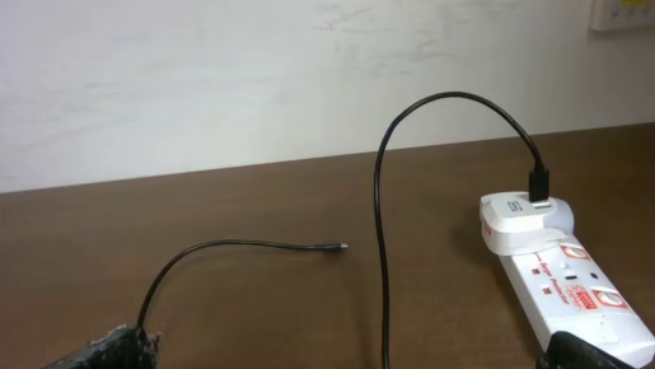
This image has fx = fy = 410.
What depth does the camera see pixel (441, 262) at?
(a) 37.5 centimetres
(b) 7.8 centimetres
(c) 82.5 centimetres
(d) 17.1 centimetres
(a)

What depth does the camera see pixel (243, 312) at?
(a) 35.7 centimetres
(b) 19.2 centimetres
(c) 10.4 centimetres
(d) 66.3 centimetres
(a)

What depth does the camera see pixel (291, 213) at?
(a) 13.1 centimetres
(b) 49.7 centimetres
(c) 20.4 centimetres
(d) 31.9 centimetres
(b)

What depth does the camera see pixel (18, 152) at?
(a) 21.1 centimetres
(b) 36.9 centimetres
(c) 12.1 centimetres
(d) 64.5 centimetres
(d)

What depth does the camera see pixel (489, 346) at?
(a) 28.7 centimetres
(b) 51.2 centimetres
(a)

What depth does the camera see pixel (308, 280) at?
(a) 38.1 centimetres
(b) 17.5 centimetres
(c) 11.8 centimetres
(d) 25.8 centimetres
(a)

